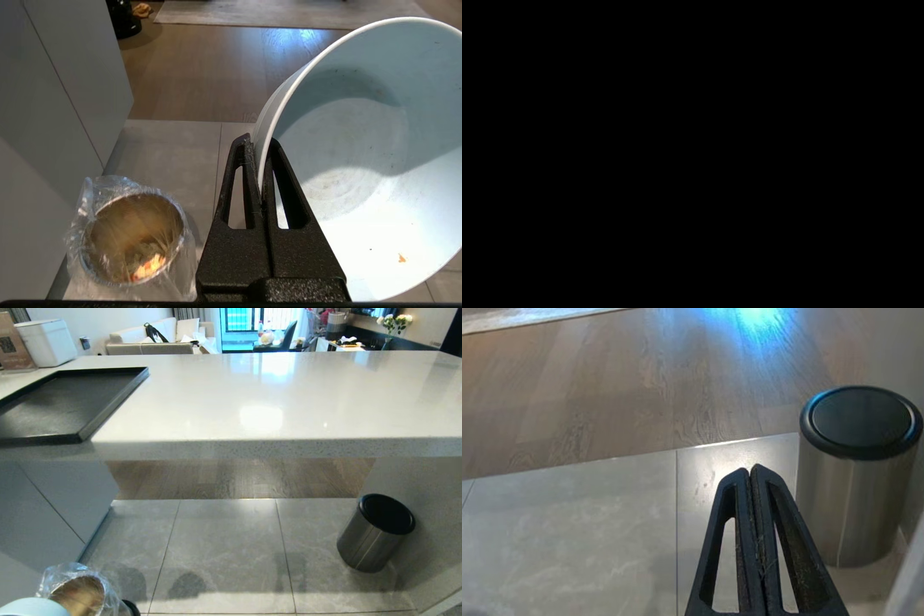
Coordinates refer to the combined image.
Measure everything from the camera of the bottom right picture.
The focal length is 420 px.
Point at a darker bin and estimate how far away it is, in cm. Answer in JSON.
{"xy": [854, 470], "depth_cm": 70.5}
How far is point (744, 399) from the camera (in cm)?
131.2
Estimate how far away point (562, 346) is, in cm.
166.9
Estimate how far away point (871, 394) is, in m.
0.775
